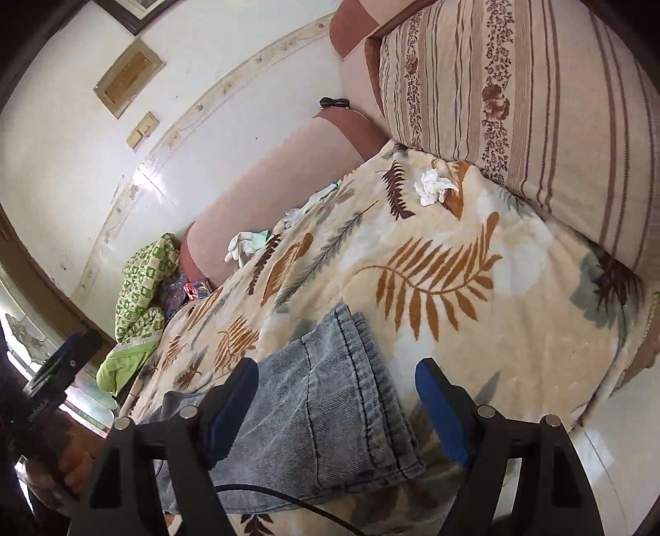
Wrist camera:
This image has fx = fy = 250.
Judging by depth only, is the point at 228,437 nearer to the viewer than the point at 534,351?
Options: No | Yes
Answer:
Yes
Range to the point at 460,444?
Options: 0.090 m | 0.061 m
Answer:
0.061 m
Work out how far the point at 389,133 is from the camera's viewpoint.
Options: 0.234 m | 0.391 m | 0.655 m
Answer:
0.655 m
what is distance of the point at 157,415 to the camera
Options: 0.375 m | 0.852 m | 0.565 m | 0.248 m
Answer:
0.375 m
Along the viewing direction, how far away is the point at 446,245?
Options: 0.260 m | 0.131 m
Answer:
0.260 m
depth of the point at 496,169
Options: 0.240 m | 0.122 m | 0.469 m
Answer:
0.240 m
